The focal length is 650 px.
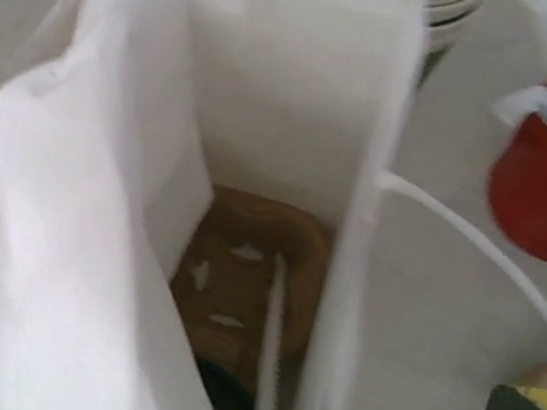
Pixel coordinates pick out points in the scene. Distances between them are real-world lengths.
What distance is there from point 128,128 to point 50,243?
0.040 metres

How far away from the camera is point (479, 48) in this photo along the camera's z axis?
0.510 metres

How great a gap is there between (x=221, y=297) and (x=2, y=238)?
0.260m

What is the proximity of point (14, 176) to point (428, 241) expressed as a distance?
0.332 metres

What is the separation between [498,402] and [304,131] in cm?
20.1

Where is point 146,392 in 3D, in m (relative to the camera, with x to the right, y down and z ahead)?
(-0.035, 0.051, 0.176)

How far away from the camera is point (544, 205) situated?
1.330ft

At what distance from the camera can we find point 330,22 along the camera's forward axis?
0.700ft

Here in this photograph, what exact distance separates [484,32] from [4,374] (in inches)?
17.49

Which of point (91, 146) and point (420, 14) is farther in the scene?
point (420, 14)

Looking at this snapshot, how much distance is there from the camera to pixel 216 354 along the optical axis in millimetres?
416

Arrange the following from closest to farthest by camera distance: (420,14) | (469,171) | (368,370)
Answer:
1. (420,14)
2. (368,370)
3. (469,171)

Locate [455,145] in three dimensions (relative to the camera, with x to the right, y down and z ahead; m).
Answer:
(0.127, -0.043, 0.484)

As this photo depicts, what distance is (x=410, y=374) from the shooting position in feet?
1.414

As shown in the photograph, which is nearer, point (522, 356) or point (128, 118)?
point (128, 118)

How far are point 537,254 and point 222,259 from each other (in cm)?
20.6

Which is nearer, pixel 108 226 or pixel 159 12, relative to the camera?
pixel 108 226

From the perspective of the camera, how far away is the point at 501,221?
1.508ft

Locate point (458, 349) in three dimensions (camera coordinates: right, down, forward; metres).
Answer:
(0.115, 0.091, 0.437)

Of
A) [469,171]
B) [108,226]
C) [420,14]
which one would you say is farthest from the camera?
[469,171]

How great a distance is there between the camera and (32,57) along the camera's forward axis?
0.674ft

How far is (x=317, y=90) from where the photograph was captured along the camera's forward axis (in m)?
0.248

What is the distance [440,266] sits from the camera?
455 mm
